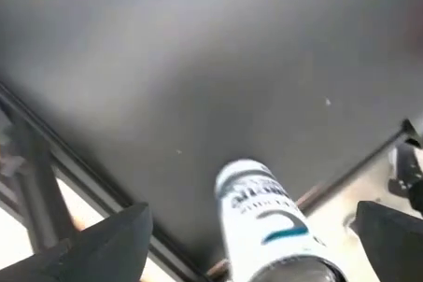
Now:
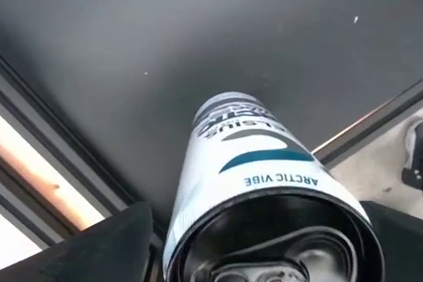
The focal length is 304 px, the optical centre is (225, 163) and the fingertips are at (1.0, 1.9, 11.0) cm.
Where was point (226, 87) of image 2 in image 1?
[237, 152]
